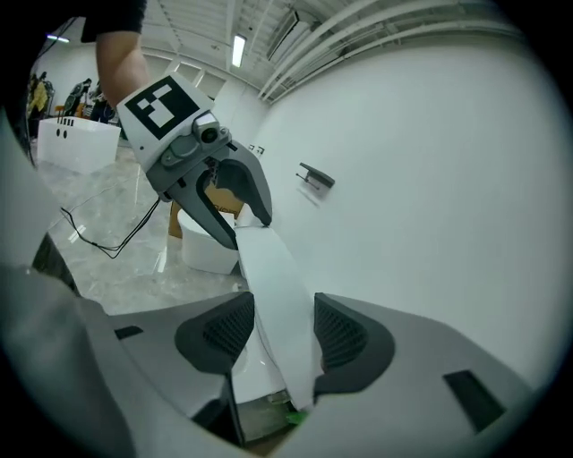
<question>What distance separates the spot at <250, 216> from the camera?
Options: 0.427 m | 0.931 m</question>
<answer>0.931 m</answer>
<question>how far the spot at <260, 116> from the spot at <373, 250>
Options: 3.300 m | 4.897 m | 7.265 m</question>
<answer>4.897 m</answer>
<question>Please give distance of the spot at <217, 110> from the spot at <268, 164>.
Options: 3.548 m | 5.557 m</question>
<answer>3.548 m</answer>
<question>If you measured from the camera, how much farther would the spot at <260, 116> be than the spot at <373, 250>?
Options: 3.143 m | 1.938 m | 5.099 m</question>
<answer>3.143 m</answer>
<question>dist the spot at <250, 216> to the spot at <239, 279>?
Options: 0.652 m | 1.401 m | 0.956 m</question>
<answer>0.652 m</answer>
